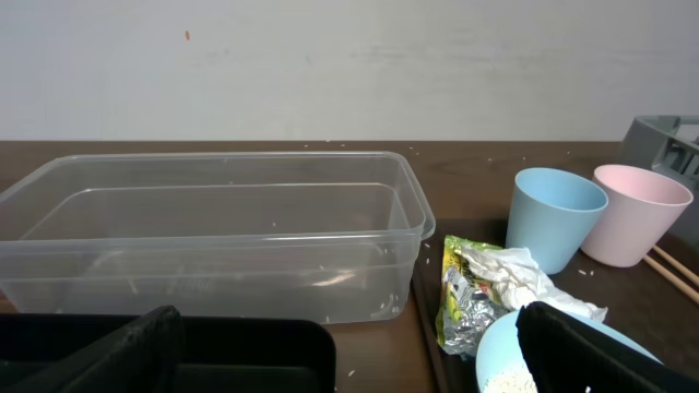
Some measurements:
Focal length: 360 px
Weighing the surface at 19,233 against the surface at 2,169 for camera distance, the nearer is the surface at 19,233.
The picture puts the surface at 682,234 at a depth of 0.38 metres.
In camera coordinates, the surface at 108,318 has a depth of 0.23 metres.
From the look of it, the surface at 234,359 is 0.25 metres from the camera.
The depth of the surface at 582,214 is 0.28 metres.
